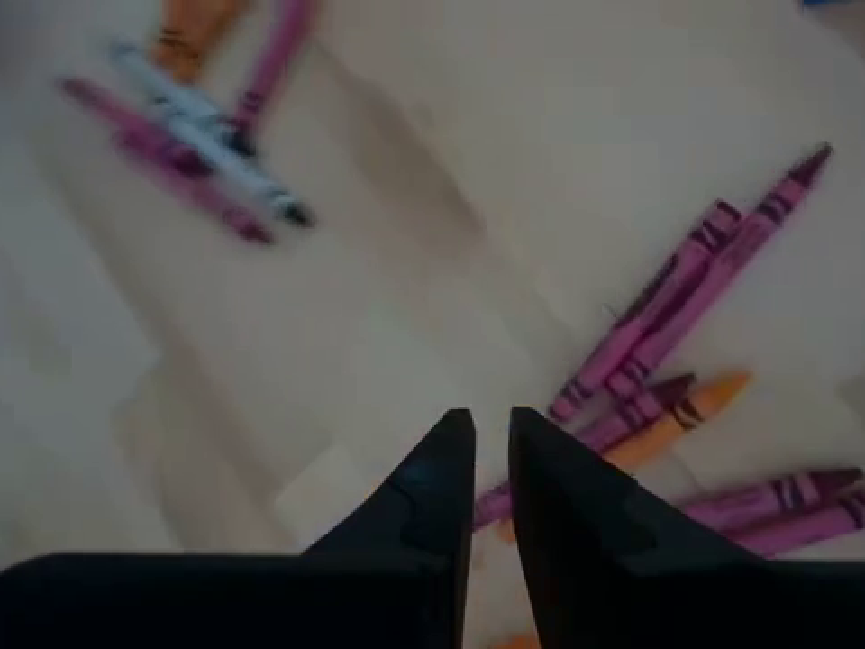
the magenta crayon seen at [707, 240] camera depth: 7.0 inches
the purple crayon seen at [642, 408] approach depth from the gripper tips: 2.6 inches
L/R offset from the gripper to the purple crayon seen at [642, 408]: Right by 2.1 inches
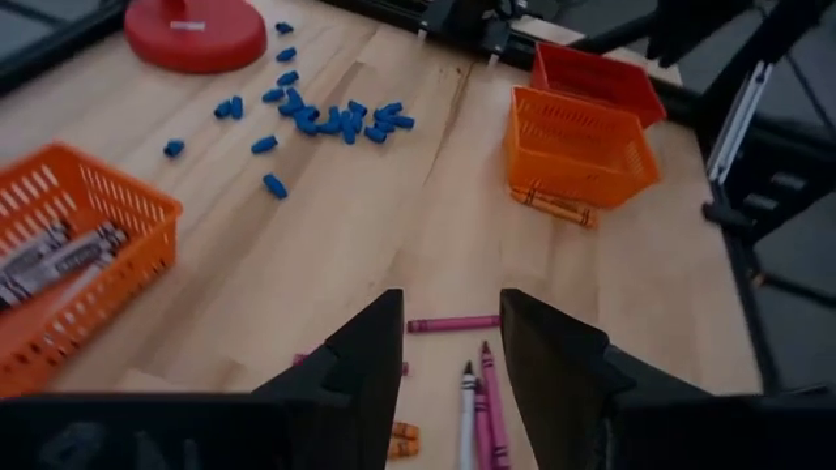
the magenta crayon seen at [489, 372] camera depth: 12.3 inches
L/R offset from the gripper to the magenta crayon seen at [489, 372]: Right by 1.6 inches
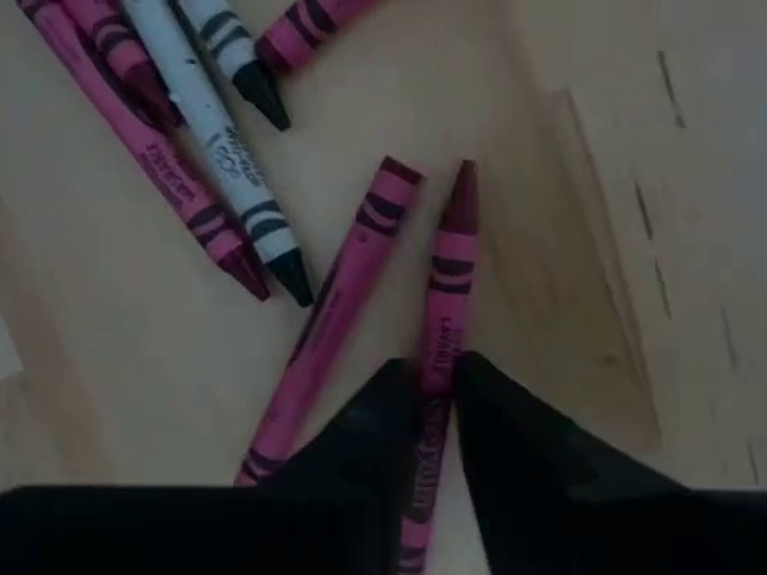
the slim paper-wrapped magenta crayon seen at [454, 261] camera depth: 3.7 inches
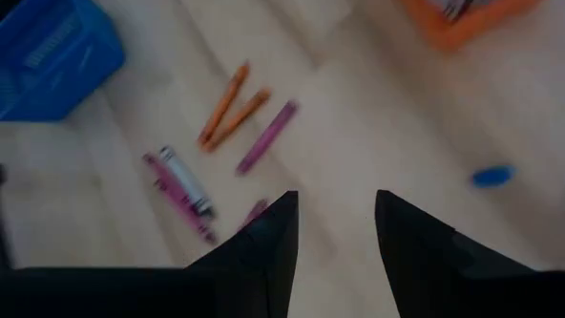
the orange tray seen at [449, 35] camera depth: 8.4 inches
